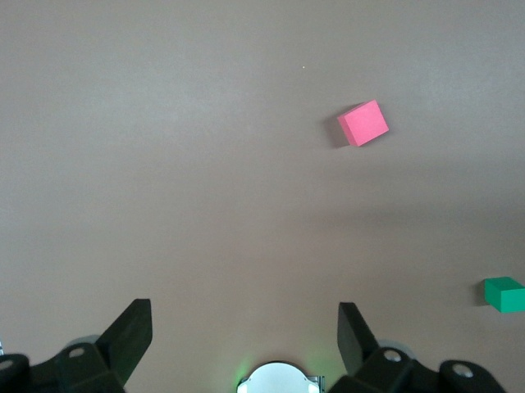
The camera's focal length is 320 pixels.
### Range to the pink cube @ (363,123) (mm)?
approximately 544 mm

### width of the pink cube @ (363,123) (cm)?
approximately 6.9 cm

